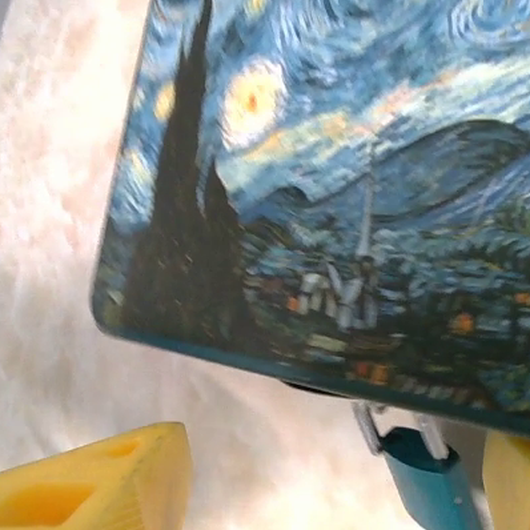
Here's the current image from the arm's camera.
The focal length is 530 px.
Q1. To get my fingers lined up with the padlock at column 433, row 492, which way and how far do I move sideways? No need to be exact. Tell me briefly.
A1. About 24 millimeters to the right.

Q2. To get my fingers lined up with the box at column 440, row 152, which way and how far do I move sideways? No need to be exact. Tell me briefly.
A2. About 18 millimeters to the right.

Q3. Measure how far the box at column 440, row 152 sits above or below the gripper's centerline in the wrist view. No need to be exact. Answer in a sentence.
A3. Move 49 millimeters up.

